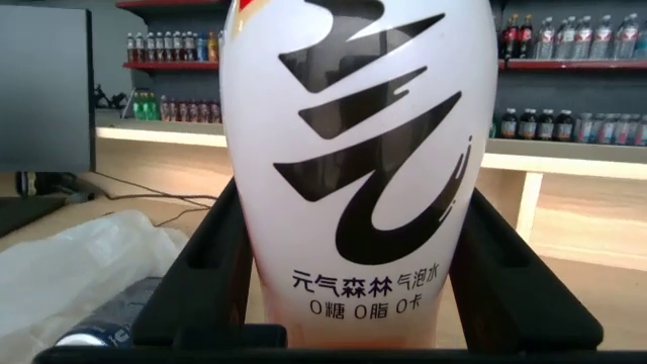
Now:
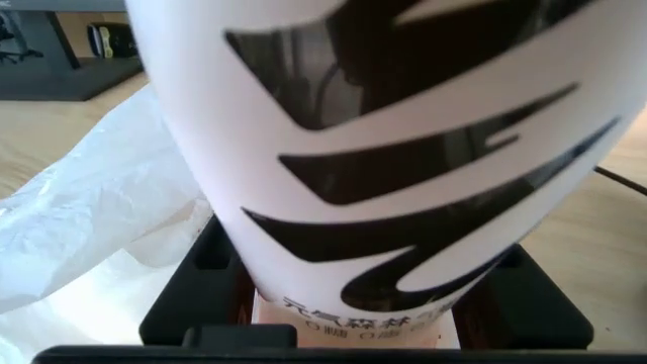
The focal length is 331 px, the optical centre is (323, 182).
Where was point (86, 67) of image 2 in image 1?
[9, 204]
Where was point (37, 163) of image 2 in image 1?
out of view
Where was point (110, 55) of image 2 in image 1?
[33, 193]
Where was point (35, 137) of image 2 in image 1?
out of view
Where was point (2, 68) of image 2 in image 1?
out of view
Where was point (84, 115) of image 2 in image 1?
out of view
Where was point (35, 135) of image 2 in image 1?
out of view
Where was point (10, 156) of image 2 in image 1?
out of view
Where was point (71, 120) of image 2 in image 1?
out of view
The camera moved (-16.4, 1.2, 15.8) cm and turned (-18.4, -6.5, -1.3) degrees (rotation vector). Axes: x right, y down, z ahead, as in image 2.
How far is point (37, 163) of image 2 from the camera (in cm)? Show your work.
Match in image 1: out of view, so can't triangulate
Estimated depth ≈ 32.7 cm
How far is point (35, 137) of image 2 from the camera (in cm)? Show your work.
Match in image 1: out of view, so can't triangulate
Estimated depth ≈ 38.1 cm
